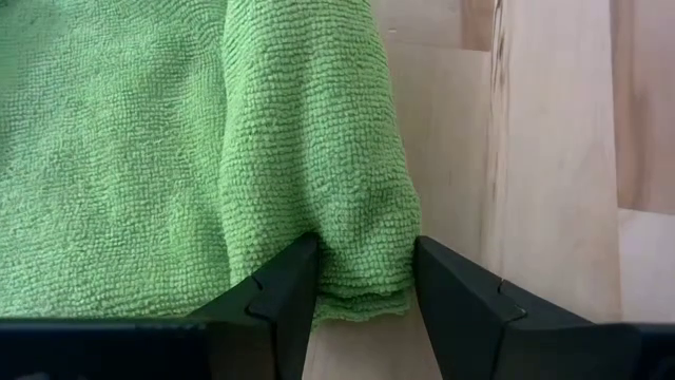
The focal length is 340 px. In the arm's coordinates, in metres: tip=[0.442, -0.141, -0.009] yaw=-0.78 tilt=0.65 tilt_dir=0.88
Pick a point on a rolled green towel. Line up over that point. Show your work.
Rolled green towel: at (317, 158)
Where the gripper would land: (372, 252)
Gap right in the picture ~ -0.014 m
Gap up in the picture ~ 0.023 m
Picture right, in the arm's axes = (cos(yaw), sin(yaw)) = (cos(-0.78), sin(-0.78)) = (0.711, -0.703)
Picture up, in the arm's axes = (-sin(yaw), cos(yaw)) = (0.703, 0.711)
Move = gap right * picture right + gap up * picture up = -0.014 * (0.711, -0.703) + 0.023 * (0.703, 0.711) = (0.006, 0.026) m
Goal = tip + move = (0.442, -0.141) + (0.006, 0.026) = (0.448, -0.115) m
Length of the move = sqrt(0.006**2 + 0.026**2) = 0.027 m
Already lined up (within 0.02 m)? 0.027 >= 0.02, so no
